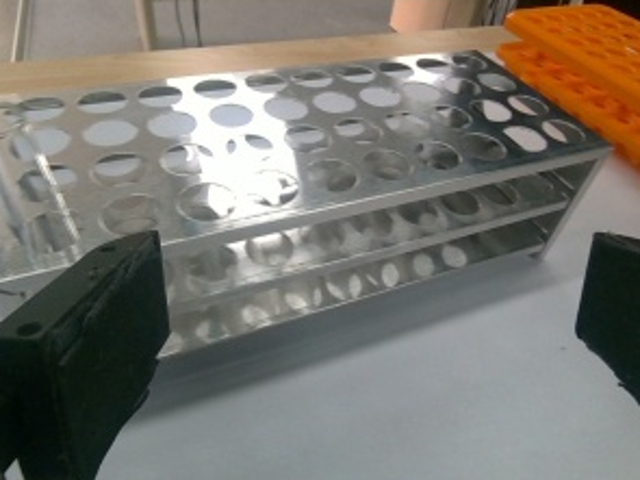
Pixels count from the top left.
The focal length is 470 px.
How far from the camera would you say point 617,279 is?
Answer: Roughly 0.086 m.
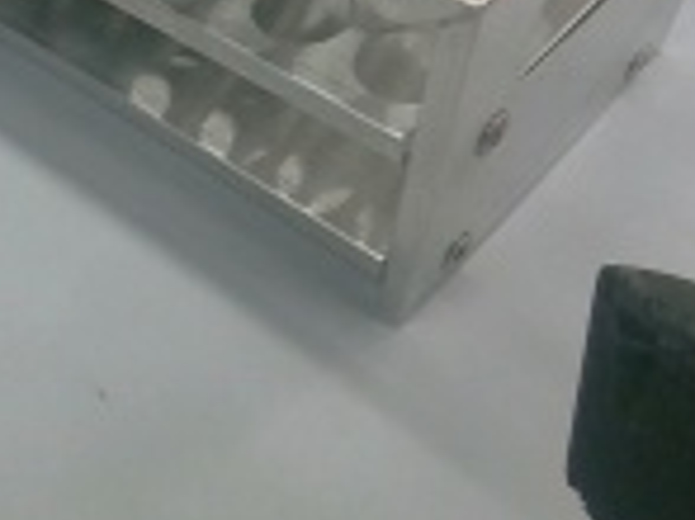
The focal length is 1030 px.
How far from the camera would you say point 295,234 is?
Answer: Roughly 0.216 m.
